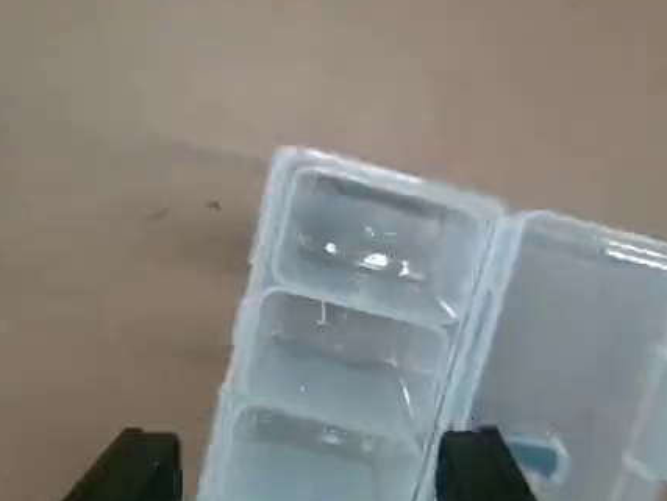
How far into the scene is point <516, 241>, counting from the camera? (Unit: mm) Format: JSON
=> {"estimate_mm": 274}
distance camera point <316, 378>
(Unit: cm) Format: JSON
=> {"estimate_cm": 33.9}
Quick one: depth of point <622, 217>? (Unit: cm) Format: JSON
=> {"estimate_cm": 36.5}
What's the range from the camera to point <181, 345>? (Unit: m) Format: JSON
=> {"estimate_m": 0.377}
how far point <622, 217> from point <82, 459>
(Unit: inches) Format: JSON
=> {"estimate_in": 14.6}
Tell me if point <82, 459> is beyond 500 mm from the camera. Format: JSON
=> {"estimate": false}
